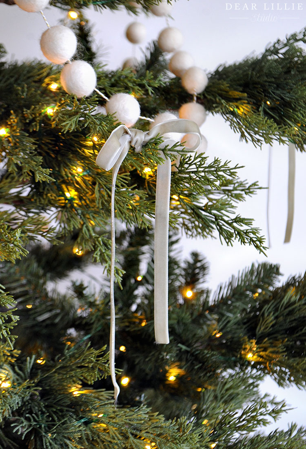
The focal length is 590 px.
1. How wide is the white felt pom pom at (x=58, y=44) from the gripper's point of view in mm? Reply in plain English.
It's about 26 millimetres across.
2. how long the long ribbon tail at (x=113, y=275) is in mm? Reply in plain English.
It comes to about 164 millimetres.
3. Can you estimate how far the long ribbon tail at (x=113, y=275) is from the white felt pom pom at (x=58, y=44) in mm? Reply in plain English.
Close to 159 millimetres.
